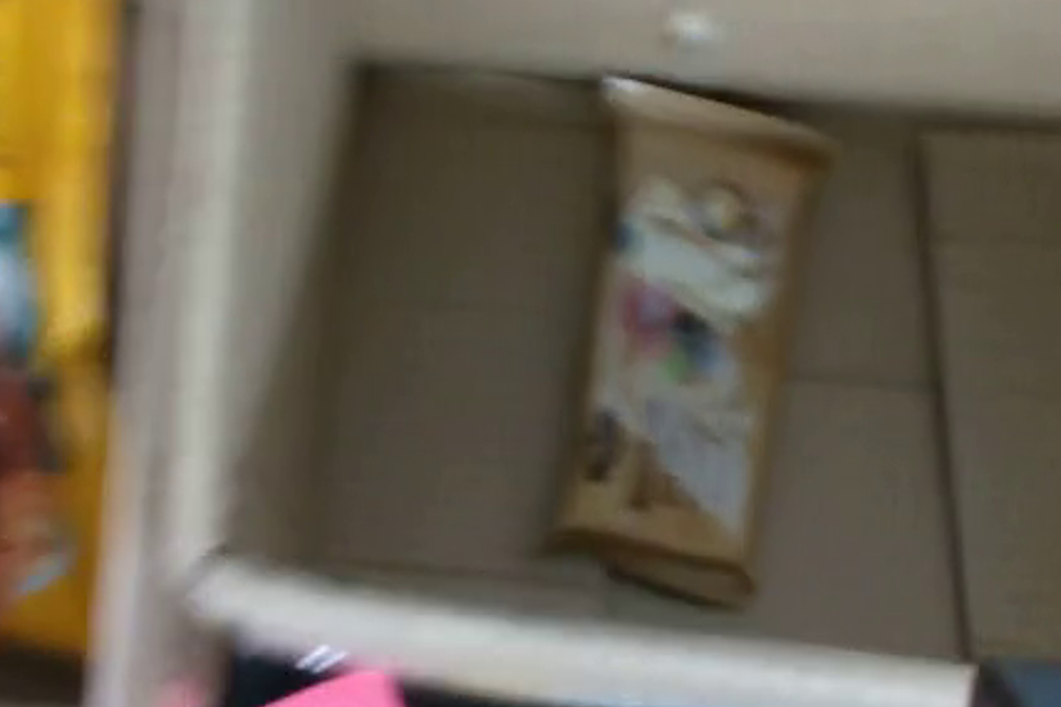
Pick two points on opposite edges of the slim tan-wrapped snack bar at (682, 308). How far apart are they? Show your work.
True span ~ 14.8 cm
Edges: (632, 577), (720, 106)
Span in pixels = sqrt((720 - 632)**2 + (577 - 106)**2) = 479 px
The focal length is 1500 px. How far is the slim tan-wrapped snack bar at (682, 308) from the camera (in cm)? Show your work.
Depth = focal length * true span / span in pixels = 1500 * 14.8 / 479 = 46.3 cm
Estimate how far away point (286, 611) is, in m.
0.269
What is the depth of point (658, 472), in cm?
44.0
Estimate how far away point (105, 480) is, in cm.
38.0
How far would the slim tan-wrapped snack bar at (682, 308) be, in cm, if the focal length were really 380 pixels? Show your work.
Depth = focal length * true span / span in pixels = 380 * 14.8 / 479 = 11.7 cm
